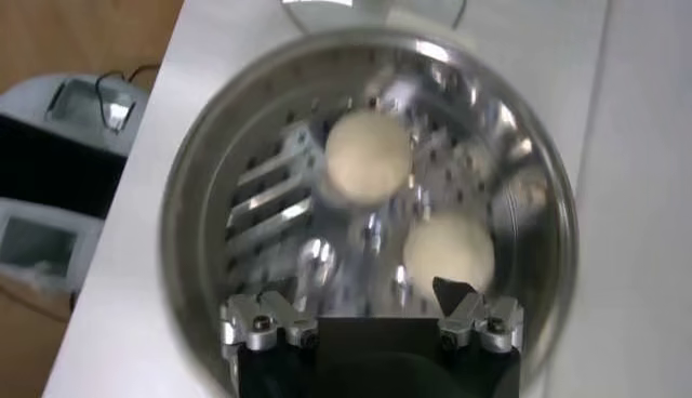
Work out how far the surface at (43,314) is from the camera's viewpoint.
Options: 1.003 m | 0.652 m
1.003 m
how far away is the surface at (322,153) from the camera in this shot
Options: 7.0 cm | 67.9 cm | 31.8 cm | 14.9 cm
31.8 cm
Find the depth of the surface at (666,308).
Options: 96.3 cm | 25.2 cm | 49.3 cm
49.3 cm
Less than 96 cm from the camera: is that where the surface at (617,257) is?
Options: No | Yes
Yes
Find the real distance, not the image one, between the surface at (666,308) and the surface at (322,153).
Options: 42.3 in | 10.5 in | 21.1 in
21.1 in
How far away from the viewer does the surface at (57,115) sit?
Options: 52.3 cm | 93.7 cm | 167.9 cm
93.7 cm
